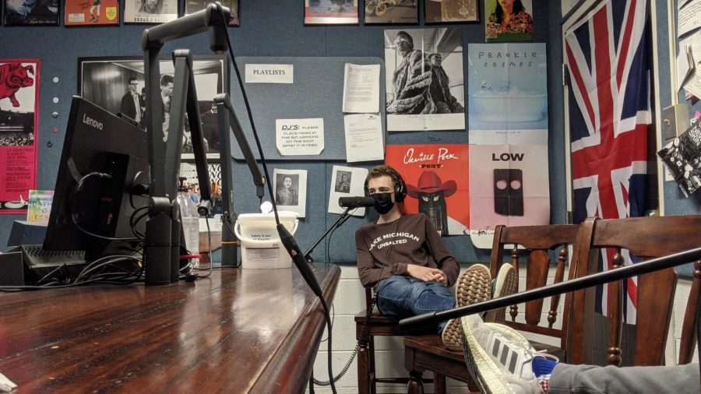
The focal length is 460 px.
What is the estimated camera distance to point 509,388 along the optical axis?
2.05ft

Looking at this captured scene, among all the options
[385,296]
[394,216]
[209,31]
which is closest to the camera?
[209,31]

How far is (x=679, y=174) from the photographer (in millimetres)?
1340

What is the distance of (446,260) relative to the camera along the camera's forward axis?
77.6 inches

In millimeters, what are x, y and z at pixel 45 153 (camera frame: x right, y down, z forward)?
(-1510, -218, 2293)

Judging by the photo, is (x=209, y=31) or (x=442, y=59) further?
(x=442, y=59)

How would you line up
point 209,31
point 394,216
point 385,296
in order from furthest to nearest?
point 394,216, point 385,296, point 209,31

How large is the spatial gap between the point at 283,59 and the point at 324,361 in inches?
58.6

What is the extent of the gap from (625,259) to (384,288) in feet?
2.77

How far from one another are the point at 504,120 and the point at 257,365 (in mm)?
2196

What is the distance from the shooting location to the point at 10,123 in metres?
2.29

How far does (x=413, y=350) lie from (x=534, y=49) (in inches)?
63.1

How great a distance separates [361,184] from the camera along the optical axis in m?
2.27

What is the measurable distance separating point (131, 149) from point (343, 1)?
1.63 m

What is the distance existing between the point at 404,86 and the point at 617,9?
3.07 feet

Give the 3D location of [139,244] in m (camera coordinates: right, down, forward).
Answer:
(-0.52, 0.12, 1.14)

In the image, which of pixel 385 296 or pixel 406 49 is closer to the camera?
pixel 385 296

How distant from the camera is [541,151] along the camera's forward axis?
226cm

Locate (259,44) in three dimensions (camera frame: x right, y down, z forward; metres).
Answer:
(-0.46, -0.77, 2.34)

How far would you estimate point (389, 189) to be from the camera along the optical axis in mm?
2076

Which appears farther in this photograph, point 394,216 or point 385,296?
point 394,216

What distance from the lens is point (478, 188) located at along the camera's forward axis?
88.8 inches

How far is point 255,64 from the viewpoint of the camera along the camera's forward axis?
2.31 m
